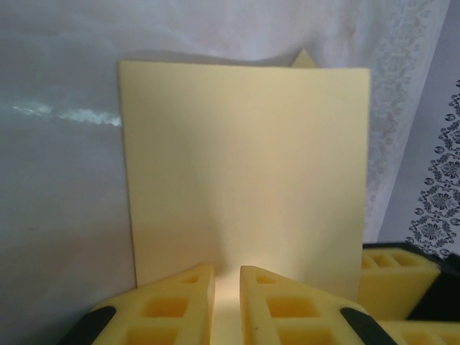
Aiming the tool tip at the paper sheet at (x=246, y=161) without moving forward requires 0.6 centimetres to the right and 3.7 centimetres up.
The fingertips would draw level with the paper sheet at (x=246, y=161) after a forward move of 1.1 centimetres.
